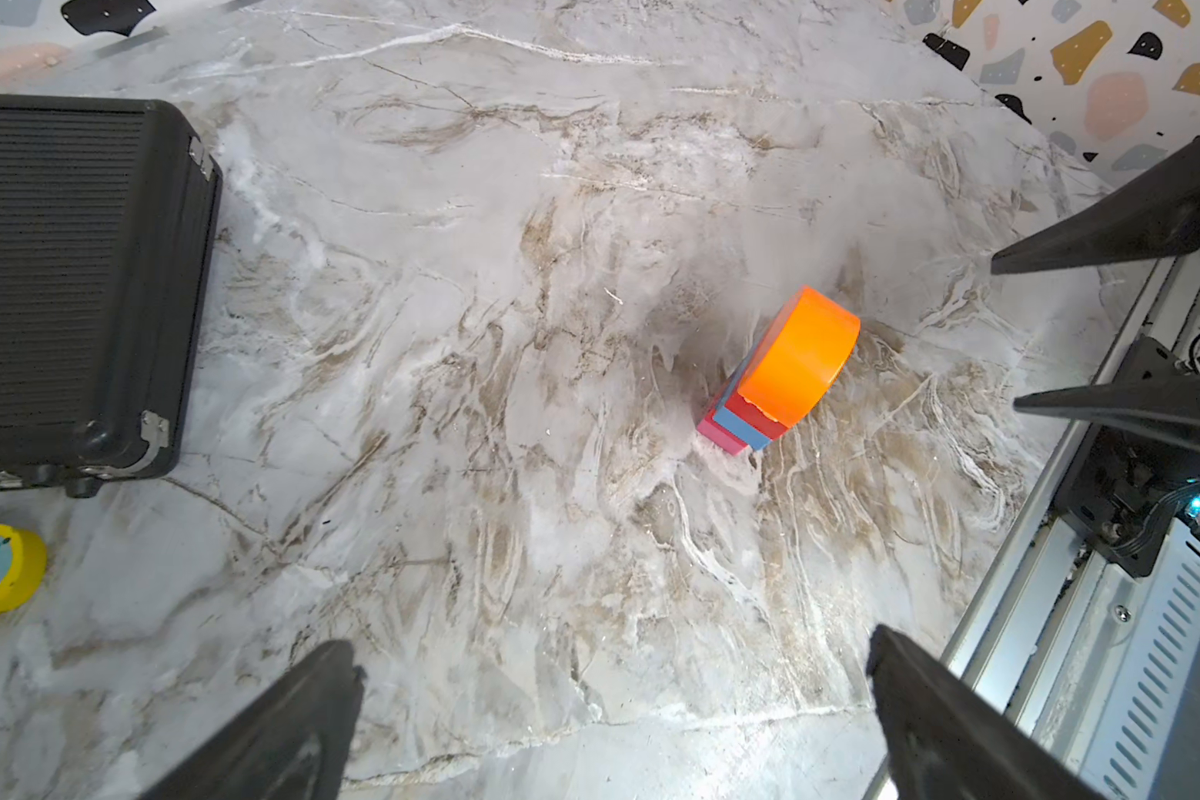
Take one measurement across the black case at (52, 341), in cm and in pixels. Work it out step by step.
Actual size ≈ 20.8 cm
Opposite edges: (52, 98), (52, 484)
Apparent size = 484 − 98 = 386 px
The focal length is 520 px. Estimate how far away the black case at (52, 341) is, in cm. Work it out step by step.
Distance = focal length × actual size ÷ apparent size = 520 × 20.8 ÷ 386 = 28.0 cm
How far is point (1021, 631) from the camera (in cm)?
33.9
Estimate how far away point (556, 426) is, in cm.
34.3
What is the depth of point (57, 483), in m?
0.258
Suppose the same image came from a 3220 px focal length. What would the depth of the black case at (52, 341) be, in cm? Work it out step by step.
Distance = focal length × actual size ÷ apparent size = 3220 × 20.8 ÷ 386 = 173.5 cm
